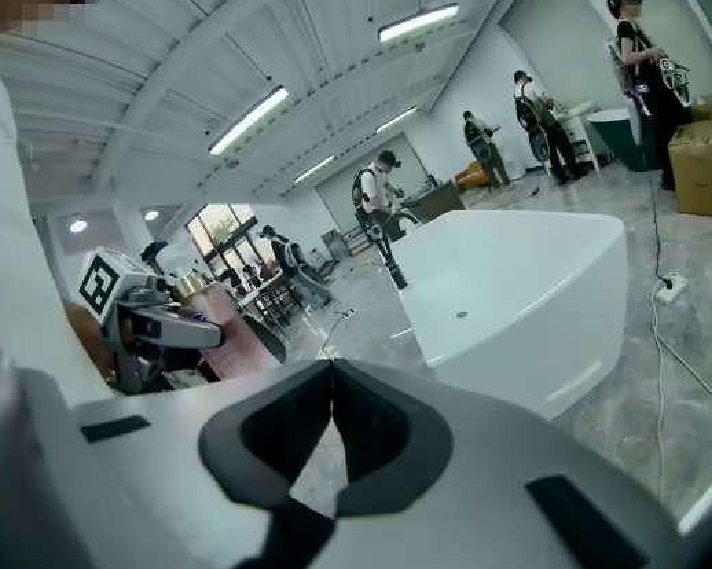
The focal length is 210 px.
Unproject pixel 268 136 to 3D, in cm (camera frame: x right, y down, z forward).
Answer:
(-135.1, -230.9, 260.8)

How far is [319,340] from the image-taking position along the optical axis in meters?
2.290

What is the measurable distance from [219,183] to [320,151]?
252.2cm

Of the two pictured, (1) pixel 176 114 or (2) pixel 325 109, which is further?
(2) pixel 325 109

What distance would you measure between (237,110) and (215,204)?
2.145 m

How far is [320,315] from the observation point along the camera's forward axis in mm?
2964

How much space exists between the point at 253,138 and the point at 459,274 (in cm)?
348.9

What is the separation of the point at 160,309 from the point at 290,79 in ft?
10.397

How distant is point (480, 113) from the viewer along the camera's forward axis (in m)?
3.277

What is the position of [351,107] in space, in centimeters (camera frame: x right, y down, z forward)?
(-3.6, -356.6, 335.4)

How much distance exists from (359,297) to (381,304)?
22.60 inches

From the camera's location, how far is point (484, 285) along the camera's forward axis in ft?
4.391

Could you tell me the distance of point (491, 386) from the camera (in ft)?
1.628

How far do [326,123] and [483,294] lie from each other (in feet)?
14.020

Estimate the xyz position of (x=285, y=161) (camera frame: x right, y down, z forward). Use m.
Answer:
(-1.616, -2.833, 4.125)

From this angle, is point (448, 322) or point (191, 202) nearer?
point (448, 322)

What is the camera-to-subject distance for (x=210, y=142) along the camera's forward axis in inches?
81.51

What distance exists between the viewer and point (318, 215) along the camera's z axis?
4.840 metres

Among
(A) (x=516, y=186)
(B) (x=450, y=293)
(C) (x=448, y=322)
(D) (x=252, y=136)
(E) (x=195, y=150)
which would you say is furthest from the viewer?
(A) (x=516, y=186)

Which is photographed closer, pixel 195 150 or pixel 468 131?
pixel 195 150

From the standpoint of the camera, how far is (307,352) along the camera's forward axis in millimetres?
2166

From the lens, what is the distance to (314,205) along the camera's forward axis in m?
4.790

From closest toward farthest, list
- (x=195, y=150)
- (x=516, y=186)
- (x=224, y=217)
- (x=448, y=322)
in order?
(x=448, y=322)
(x=195, y=150)
(x=516, y=186)
(x=224, y=217)
